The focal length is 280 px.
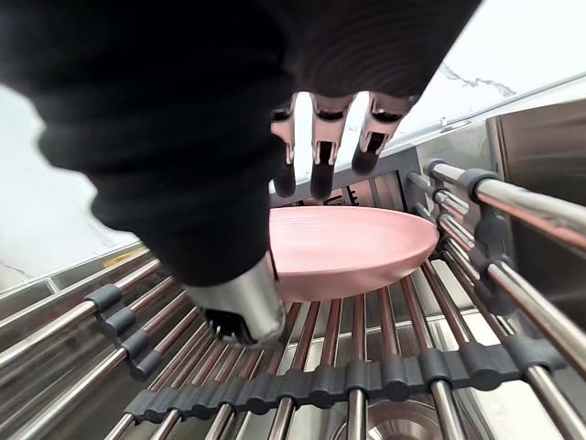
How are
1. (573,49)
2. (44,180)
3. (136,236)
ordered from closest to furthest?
(136,236) < (573,49) < (44,180)

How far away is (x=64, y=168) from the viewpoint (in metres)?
0.055

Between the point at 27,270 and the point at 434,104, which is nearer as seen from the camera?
the point at 434,104

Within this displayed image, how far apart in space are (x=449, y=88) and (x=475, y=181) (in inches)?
15.01

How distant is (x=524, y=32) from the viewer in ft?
1.183

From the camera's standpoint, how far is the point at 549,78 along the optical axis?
36.4cm

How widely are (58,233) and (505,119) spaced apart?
0.824 metres

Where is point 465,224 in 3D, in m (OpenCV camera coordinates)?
(0.078, -0.003, 0.119)

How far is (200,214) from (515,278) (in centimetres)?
10.2

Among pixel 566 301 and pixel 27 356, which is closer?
pixel 27 356

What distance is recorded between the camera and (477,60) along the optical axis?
381 mm

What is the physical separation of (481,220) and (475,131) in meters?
0.223

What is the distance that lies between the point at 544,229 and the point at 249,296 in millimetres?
76

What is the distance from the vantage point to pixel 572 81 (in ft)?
1.173

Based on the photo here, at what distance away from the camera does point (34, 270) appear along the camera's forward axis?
2.174 ft

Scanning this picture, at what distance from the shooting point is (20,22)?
0.119 feet

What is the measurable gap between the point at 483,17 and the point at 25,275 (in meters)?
1.039

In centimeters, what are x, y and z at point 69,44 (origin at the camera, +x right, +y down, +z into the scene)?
(-3.1, -2.7, 3.9)

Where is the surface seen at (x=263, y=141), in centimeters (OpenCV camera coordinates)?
(-0.4, -1.7, 5.3)

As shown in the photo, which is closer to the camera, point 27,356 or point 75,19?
point 75,19

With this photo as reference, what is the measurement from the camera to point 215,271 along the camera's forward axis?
0.060 m

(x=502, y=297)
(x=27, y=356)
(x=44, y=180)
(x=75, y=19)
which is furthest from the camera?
(x=44, y=180)

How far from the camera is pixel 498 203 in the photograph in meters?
0.088
